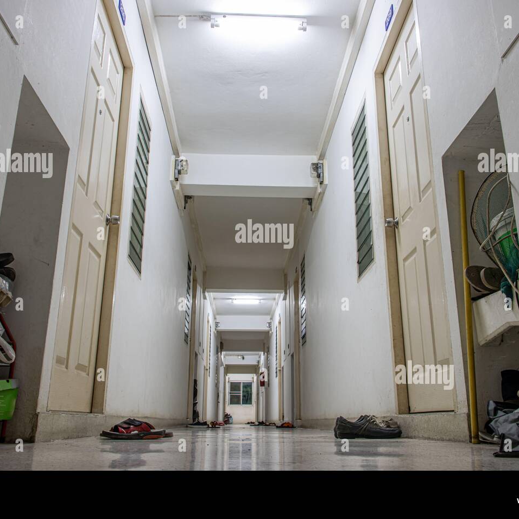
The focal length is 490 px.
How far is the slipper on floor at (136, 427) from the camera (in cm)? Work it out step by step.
Opposite edges: (100, 433), (172, 433)
Physical span: about 40.7 cm
Span in pixels = 172 - 100 = 72 px
Depth = focal length * physical span / span in pixels = 490 * 40.7 / 72 = 277.0 cm
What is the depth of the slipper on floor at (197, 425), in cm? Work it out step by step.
Opposite edges: (187, 424), (208, 424)
Physical span: about 35.1 cm
Span in pixels = 208 - 187 = 21 px
Depth = focal length * physical span / span in pixels = 490 * 35.1 / 21 = 819.0 cm
